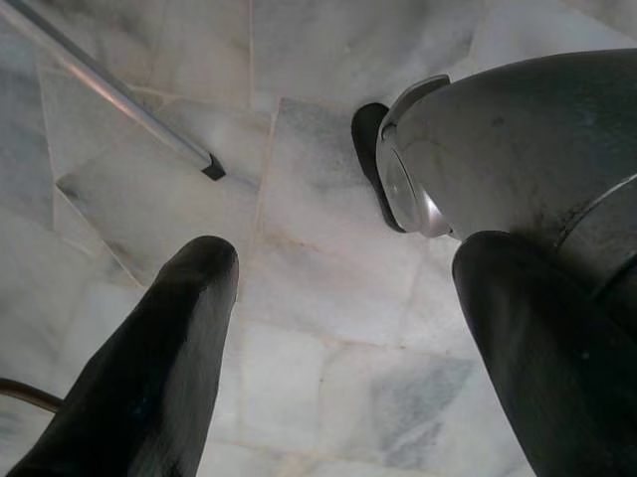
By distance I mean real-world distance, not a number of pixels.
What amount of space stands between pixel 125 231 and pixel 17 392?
260mm

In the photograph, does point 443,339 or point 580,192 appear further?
point 443,339

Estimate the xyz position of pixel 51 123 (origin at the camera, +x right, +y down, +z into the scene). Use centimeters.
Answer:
(-38.9, -16.6, 56.2)

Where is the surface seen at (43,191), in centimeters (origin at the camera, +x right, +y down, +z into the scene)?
(-42.3, -7.4, 59.5)

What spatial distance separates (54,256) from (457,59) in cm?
66.9

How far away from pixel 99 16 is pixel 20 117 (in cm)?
18.6

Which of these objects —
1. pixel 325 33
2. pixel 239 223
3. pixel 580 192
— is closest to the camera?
pixel 580 192

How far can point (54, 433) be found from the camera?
55mm

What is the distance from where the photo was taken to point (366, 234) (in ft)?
1.980

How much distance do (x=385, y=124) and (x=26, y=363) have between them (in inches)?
30.66

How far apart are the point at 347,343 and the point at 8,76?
62.8 cm

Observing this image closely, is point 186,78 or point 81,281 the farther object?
point 81,281

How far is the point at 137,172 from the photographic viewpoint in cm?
58.1

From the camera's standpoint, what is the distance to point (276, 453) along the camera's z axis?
0.746 m

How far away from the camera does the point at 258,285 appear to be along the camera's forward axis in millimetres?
634

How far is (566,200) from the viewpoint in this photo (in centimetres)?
8.7

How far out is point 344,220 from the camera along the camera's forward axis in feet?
1.963

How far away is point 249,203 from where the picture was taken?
0.594 metres

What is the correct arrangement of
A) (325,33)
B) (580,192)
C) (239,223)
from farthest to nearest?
(239,223) > (325,33) > (580,192)

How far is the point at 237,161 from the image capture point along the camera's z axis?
57.5cm

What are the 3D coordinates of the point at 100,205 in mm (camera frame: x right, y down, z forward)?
(-339, -53, 599)

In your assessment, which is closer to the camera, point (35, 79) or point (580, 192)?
point (580, 192)

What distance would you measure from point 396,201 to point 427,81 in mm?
103
